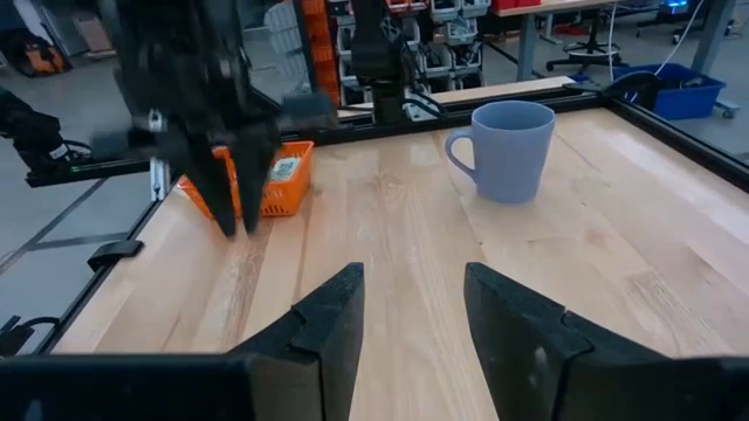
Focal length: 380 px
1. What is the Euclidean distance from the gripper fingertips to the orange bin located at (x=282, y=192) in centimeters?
~37 centimeters
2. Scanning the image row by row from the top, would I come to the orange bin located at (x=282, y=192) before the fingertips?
yes
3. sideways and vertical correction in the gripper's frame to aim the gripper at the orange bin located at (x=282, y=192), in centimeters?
left: 12 centimeters, then down: 8 centimeters
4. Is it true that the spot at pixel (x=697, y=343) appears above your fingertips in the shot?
no
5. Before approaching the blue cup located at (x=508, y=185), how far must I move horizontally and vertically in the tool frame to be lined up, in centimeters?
right: 14 centimeters, then down: 7 centimeters
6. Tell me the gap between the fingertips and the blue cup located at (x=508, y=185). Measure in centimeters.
~35 centimeters
